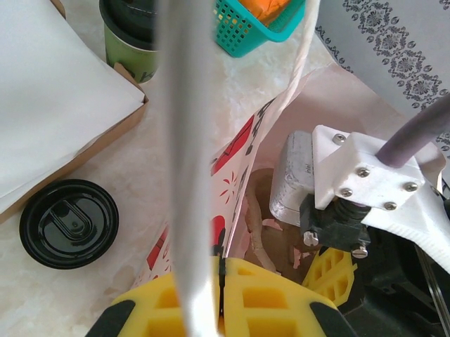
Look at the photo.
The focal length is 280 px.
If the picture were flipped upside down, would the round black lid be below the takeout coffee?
no
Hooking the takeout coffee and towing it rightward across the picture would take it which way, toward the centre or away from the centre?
toward the centre
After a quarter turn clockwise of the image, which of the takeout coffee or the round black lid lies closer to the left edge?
the round black lid
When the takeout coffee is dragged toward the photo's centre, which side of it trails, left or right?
left
